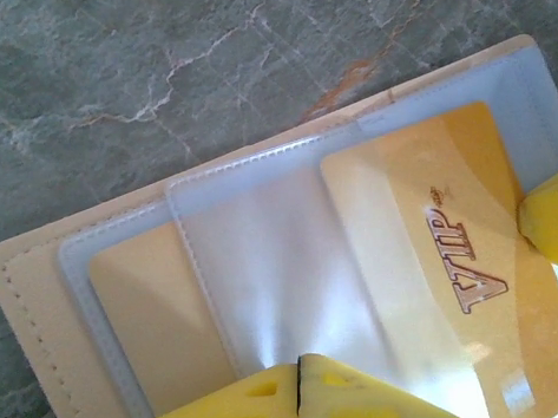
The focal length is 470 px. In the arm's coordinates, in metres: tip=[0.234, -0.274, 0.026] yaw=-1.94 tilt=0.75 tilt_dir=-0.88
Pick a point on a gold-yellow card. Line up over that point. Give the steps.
Gold-yellow card: at (428, 194)
Going straight down, the gripper lands at: (281, 371)
Offset right in the image ≈ 0.039 m
Offset up in the image ≈ 0.043 m
Image right, in the arm's axes = (cos(yaw), sin(yaw)) = (cos(-1.94), sin(-1.94)) = (-0.361, -0.933)
Image up, in the arm's axes = (-sin(yaw), cos(yaw)) = (0.933, -0.361)
Move = offset right × image right + offset up × image up = 0.039 × (-0.361, -0.933) + 0.043 × (0.933, -0.361) = (0.026, -0.052) m
New position = tip + move = (0.234, -0.274) + (0.026, -0.052) = (0.260, -0.326) m
Distance to move = √(0.026² + (-0.052)²) = 0.058 m
Already lined up (within 0.02 m)? 0.058 ≥ 0.02, so no
